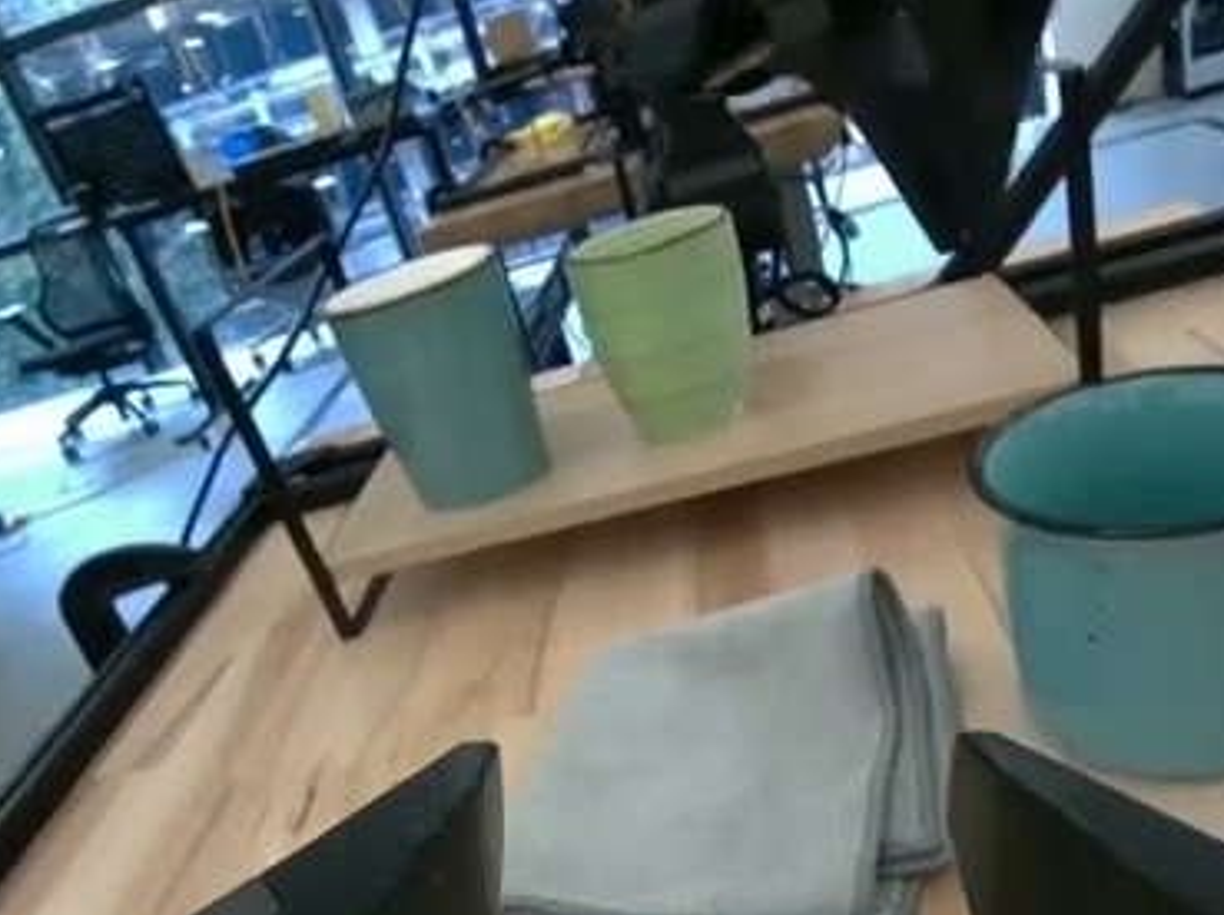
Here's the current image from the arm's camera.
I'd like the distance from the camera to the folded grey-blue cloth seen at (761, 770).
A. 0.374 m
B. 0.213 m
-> A. 0.374 m
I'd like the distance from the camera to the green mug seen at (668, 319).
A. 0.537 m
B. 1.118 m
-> A. 0.537 m
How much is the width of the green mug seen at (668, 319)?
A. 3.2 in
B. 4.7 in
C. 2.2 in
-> A. 3.2 in
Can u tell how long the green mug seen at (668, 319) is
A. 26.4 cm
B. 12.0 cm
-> B. 12.0 cm
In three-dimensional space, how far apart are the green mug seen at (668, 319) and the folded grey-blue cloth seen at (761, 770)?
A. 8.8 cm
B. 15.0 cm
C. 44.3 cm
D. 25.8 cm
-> D. 25.8 cm
